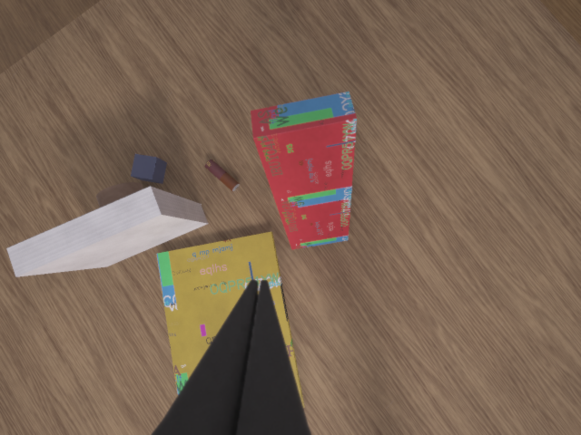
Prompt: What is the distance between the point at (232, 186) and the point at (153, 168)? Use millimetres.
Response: 102

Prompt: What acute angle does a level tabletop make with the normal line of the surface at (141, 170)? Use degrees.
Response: 90

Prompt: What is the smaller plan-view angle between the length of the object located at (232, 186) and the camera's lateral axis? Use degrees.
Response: 42

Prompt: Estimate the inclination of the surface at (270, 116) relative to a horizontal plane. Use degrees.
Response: 22

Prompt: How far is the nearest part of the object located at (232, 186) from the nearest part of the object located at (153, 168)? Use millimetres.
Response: 56

